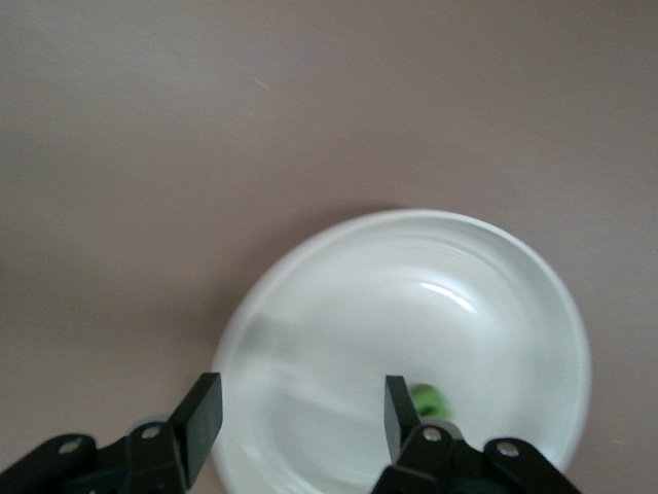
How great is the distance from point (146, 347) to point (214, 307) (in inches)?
1.61

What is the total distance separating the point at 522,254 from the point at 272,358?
0.457ft

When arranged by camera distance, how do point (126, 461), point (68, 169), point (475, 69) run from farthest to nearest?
1. point (475, 69)
2. point (68, 169)
3. point (126, 461)

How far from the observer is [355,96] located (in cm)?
20.4

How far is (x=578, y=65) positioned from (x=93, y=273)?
0.280 m

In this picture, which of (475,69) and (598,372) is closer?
(475,69)

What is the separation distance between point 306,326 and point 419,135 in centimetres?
11.8

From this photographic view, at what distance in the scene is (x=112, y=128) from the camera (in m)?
0.190

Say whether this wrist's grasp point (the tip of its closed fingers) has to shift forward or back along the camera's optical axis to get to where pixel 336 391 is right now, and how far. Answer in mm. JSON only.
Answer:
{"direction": "forward", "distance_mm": 53}

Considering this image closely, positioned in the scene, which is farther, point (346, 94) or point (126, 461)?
point (346, 94)

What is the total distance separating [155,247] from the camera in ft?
0.656

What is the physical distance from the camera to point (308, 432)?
0.715 feet

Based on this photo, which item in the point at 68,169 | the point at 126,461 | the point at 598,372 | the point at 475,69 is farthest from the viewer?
the point at 598,372

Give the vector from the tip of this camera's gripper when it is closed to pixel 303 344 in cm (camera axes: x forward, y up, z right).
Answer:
(4.7, 0.9, -0.4)

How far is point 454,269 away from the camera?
0.703ft

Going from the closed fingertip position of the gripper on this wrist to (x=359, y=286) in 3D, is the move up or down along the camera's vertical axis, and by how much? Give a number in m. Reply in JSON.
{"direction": "up", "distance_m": 0.040}

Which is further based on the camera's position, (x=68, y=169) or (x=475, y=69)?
(x=475, y=69)

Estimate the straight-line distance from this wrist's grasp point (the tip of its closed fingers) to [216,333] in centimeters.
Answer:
6.9

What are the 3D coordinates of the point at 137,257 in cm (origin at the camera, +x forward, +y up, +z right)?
(19.9, -0.5, -9.8)

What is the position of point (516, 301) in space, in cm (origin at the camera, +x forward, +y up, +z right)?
(21.7, -2.9, 10.1)

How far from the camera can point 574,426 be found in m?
0.220

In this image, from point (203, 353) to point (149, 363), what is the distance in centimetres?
2.8

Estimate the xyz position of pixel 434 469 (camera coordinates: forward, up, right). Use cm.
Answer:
(9.6, -5.4, 2.5)

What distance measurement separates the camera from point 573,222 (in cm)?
22.9

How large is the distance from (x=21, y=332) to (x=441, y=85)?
0.249m

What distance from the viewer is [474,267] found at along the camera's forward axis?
0.699ft

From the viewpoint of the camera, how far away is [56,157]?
0.188 meters
